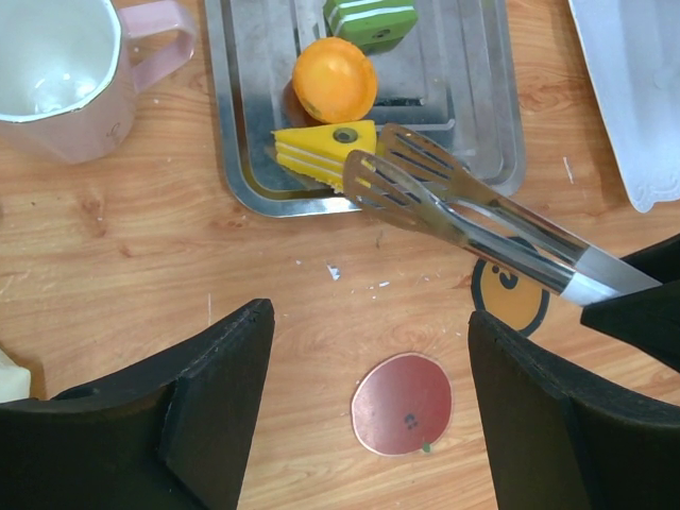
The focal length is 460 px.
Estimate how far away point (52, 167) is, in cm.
29.1
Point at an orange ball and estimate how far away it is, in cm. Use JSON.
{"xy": [335, 78], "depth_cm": 32.6}
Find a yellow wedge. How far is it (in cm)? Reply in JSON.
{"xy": [323, 149], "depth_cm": 31.1}
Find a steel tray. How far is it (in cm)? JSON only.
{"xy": [465, 96], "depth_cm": 40.2}
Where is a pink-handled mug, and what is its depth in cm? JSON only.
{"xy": [30, 74], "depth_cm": 27.4}
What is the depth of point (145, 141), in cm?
31.1
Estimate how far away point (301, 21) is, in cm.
35.3
